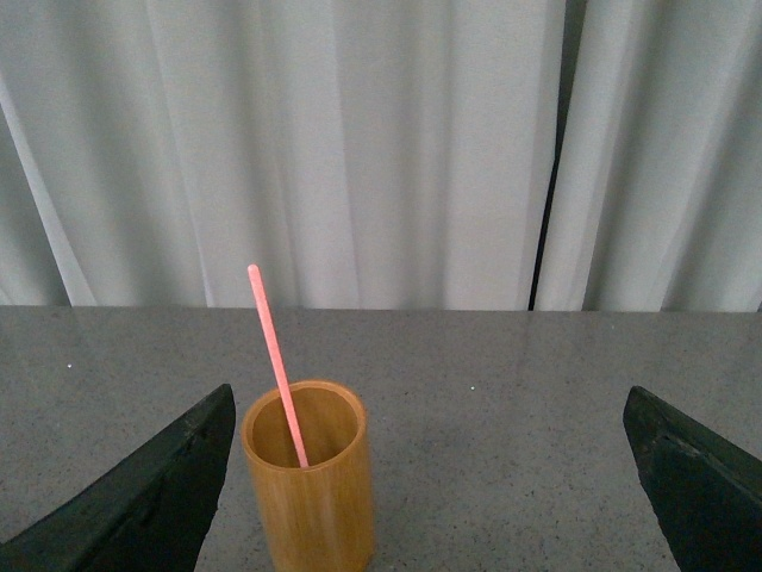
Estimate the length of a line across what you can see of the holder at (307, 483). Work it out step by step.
Real size ≈ 7.3 cm
Edge pixels: (252, 481), (369, 473)
Apparent size = √((369 - 252)² + (481 - 473)²) = 117 px
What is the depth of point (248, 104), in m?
0.553
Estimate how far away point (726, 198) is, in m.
0.580
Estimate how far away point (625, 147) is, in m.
0.549
